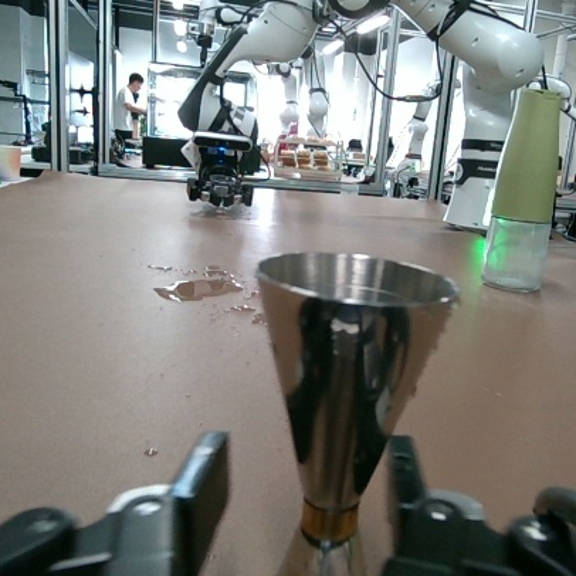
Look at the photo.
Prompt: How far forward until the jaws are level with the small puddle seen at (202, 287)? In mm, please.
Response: approx. 388 mm

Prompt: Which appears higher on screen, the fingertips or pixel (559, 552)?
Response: the fingertips

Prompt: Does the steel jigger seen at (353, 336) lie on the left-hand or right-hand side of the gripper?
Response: right

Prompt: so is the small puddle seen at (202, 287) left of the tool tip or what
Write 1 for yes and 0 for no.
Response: 1

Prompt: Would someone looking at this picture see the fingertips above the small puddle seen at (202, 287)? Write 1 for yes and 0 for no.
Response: 0

